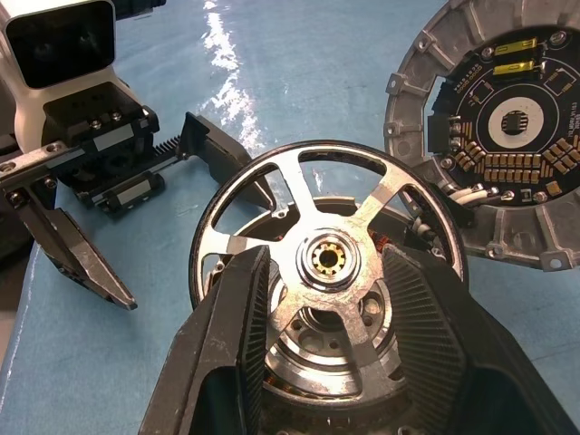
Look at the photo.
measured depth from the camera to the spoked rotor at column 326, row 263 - 0.108 m
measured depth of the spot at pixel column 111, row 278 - 0.148 m
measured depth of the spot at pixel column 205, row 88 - 0.295 m
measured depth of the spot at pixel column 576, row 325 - 0.145 m
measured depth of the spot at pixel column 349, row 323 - 0.102 m
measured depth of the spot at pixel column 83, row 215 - 0.220 m
